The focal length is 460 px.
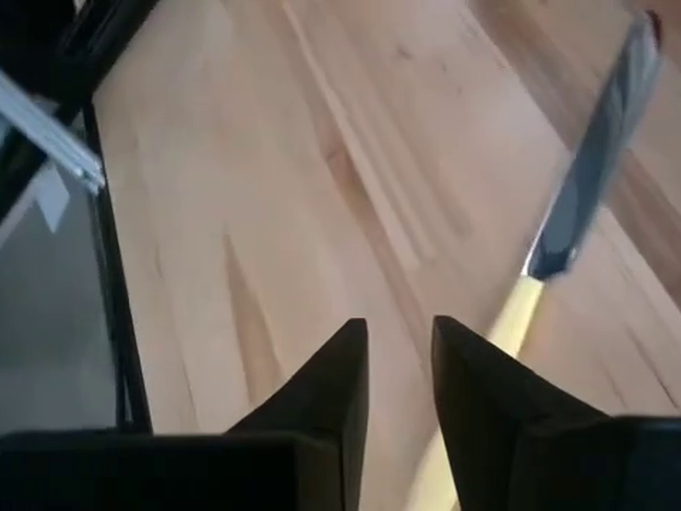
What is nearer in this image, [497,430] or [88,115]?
[497,430]

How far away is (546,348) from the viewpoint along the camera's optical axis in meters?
0.177

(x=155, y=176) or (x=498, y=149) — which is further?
(x=155, y=176)

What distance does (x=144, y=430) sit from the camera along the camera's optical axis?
33.5cm

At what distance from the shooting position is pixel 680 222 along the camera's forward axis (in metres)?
0.156

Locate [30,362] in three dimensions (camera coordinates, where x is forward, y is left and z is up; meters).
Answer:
(2.719, 1.816, -0.628)

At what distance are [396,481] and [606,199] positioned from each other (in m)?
0.150

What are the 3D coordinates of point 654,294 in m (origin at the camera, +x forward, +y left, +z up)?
(0.158, -0.110, -0.014)

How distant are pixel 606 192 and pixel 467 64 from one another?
0.089m

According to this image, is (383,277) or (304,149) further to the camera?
(304,149)

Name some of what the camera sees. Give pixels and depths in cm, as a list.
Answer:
- knife (578,213): 17.4 cm

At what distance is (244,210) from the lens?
11.75 inches

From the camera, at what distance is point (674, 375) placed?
151 millimetres

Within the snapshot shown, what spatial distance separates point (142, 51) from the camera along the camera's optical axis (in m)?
0.413

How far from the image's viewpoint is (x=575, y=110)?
182mm

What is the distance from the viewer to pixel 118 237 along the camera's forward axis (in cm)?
39.5

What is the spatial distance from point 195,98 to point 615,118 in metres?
0.288

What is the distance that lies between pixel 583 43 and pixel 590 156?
0.049 m
